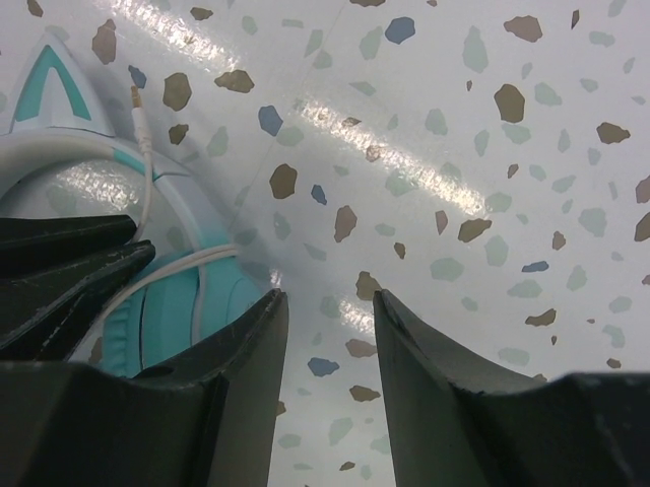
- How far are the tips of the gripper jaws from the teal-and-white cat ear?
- About 0.154 metres
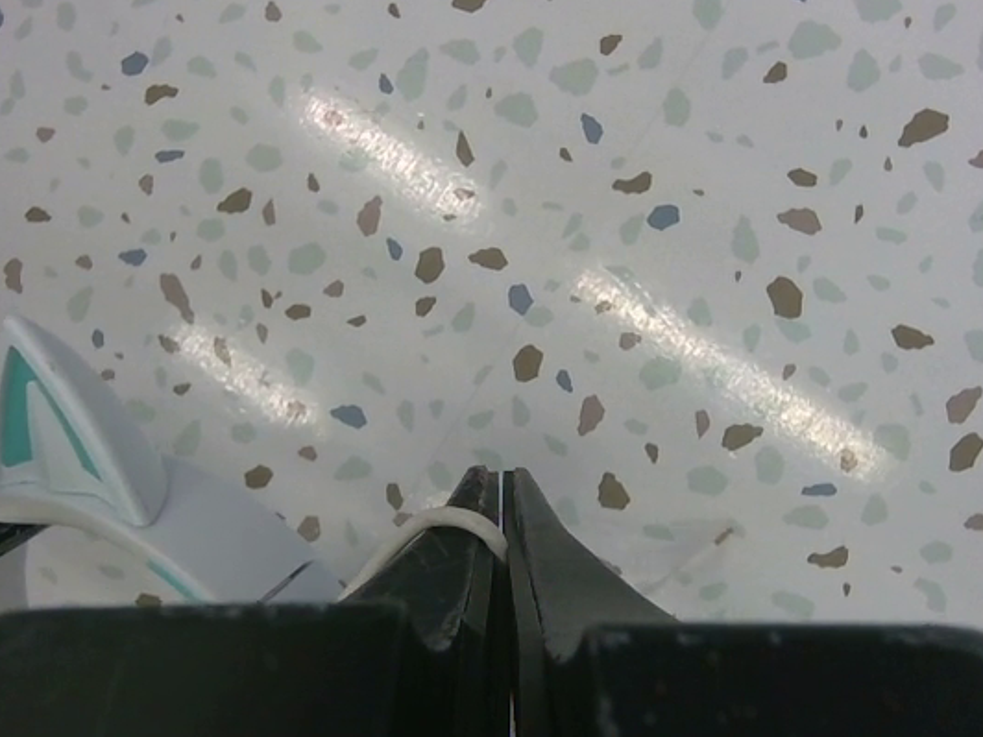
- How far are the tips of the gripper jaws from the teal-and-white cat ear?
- About 0.098 metres
